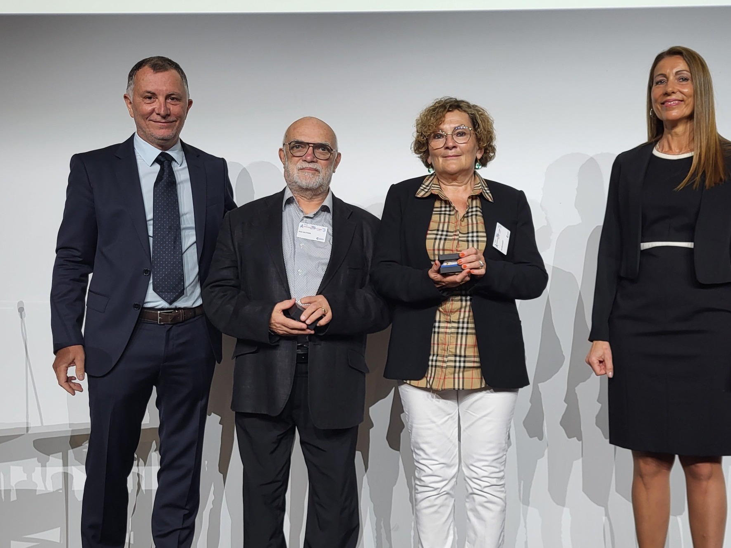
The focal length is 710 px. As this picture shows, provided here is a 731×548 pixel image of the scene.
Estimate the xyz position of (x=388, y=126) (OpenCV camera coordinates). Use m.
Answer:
(0.10, -0.64, 3.09)

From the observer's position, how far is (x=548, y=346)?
9.73 feet

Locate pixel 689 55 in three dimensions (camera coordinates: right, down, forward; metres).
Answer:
(0.99, -0.67, 2.08)

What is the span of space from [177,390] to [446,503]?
949mm

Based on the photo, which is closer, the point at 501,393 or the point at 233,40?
the point at 501,393

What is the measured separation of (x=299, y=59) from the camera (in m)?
3.14

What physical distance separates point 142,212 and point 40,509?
1.54 metres

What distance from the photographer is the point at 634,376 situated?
2.10 meters

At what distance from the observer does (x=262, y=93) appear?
316 cm

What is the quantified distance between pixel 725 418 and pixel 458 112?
49.5 inches

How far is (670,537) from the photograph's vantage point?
2.85 m

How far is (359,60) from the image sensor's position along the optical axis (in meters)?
3.11

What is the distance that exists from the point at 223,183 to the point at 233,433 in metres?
1.14

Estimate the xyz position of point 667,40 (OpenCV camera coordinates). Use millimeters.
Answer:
(1286, -999, 2917)

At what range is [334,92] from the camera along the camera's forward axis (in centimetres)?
312

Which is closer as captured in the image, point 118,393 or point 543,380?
point 118,393

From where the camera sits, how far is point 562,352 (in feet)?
9.71

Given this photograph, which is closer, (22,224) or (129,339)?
(129,339)

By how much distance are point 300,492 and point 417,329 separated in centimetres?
123

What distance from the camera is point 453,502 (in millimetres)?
2427

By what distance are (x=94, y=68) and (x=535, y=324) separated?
2218 millimetres
